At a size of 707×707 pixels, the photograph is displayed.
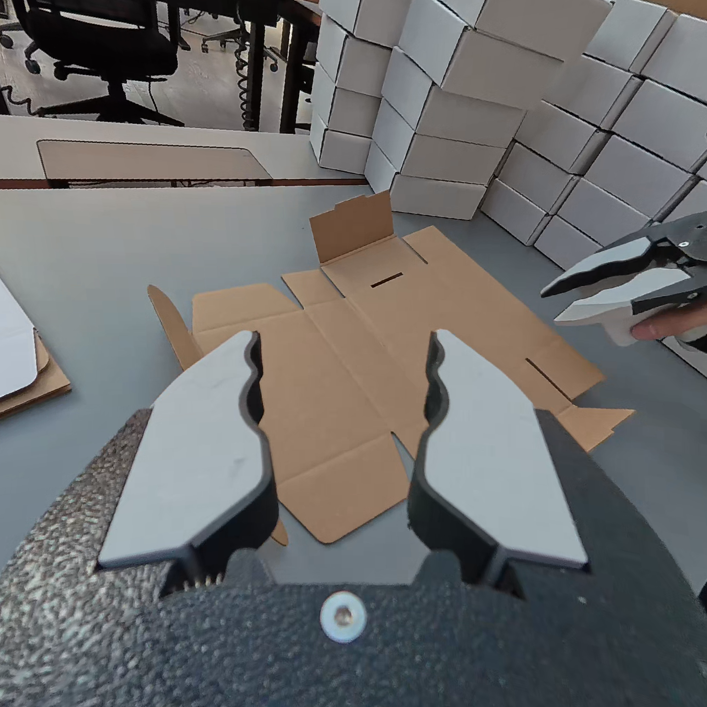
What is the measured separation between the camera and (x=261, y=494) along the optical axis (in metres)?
0.069

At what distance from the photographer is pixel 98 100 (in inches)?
67.86

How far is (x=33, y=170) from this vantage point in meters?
0.387

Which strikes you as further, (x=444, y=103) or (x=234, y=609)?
(x=444, y=103)

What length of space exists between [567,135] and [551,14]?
0.507 feet

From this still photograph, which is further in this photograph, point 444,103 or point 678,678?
point 444,103

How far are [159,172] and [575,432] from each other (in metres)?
0.522

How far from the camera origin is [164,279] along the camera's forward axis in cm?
33.1

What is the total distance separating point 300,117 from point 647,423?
10.157 ft

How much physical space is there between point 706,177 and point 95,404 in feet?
2.059

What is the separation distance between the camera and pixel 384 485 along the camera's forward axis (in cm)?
25.3

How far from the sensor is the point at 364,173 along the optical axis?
604mm

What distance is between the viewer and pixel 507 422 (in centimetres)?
8.6

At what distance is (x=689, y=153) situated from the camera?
1.389 ft

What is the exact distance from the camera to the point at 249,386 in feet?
0.316

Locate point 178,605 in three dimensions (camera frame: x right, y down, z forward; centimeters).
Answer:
(-2.4, 3.4, 4.9)

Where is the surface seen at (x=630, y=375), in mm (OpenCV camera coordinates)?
(312, 26, 424)

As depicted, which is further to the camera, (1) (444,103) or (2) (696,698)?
(1) (444,103)

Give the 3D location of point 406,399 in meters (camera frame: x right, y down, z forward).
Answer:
(0.045, 0.039, 0.311)

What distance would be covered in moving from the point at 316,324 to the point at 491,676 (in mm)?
311

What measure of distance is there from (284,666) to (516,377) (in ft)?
1.186
